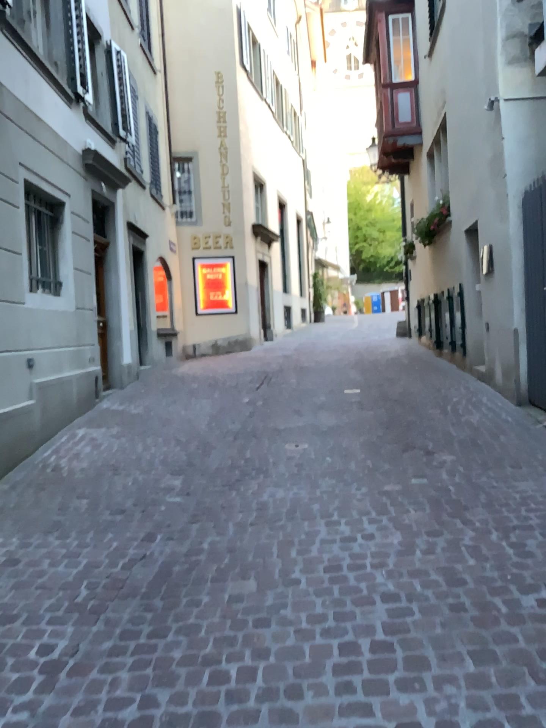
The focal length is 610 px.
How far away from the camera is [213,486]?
423 cm

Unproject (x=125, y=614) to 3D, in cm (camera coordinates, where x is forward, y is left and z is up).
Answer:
(256, 61, -108)

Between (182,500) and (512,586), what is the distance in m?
2.16

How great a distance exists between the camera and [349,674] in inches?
79.2

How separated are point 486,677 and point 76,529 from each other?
7.86ft

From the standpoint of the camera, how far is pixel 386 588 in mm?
2553

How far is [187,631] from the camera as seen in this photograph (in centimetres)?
238

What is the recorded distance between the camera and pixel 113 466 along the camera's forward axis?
4.79 m

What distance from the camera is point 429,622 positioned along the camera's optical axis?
89.2 inches

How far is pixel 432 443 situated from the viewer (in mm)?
4824

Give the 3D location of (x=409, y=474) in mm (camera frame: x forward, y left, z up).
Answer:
(4078, -919, -793)

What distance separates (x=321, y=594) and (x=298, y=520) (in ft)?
2.93

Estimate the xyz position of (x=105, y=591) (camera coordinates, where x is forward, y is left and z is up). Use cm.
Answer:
(277, 75, -107)

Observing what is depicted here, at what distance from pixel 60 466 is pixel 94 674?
112 inches

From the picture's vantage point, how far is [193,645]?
2.28 meters

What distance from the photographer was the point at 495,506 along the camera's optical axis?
3385 millimetres
